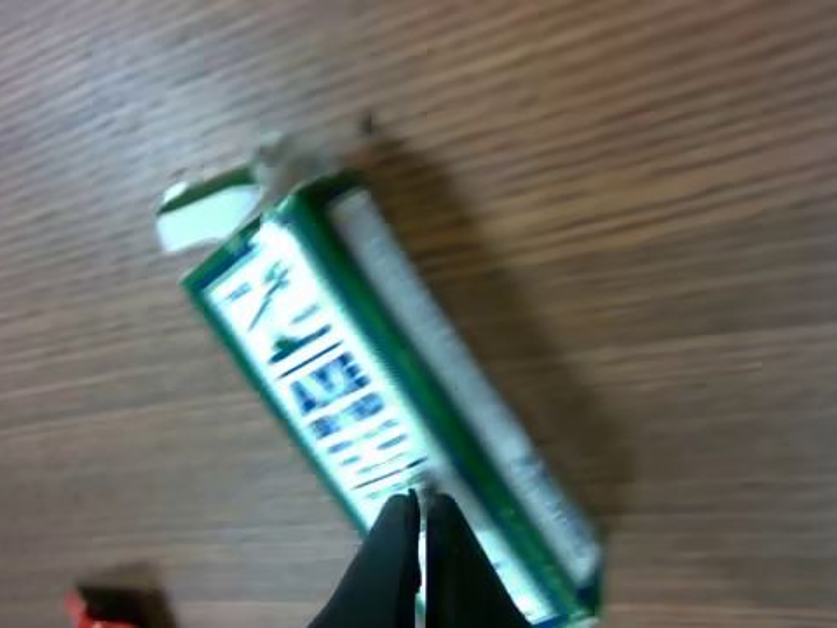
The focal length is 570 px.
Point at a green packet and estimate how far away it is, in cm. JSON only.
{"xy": [309, 295], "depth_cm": 9.2}
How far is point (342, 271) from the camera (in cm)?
9.2
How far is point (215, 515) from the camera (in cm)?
15.6
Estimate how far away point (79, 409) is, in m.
0.156
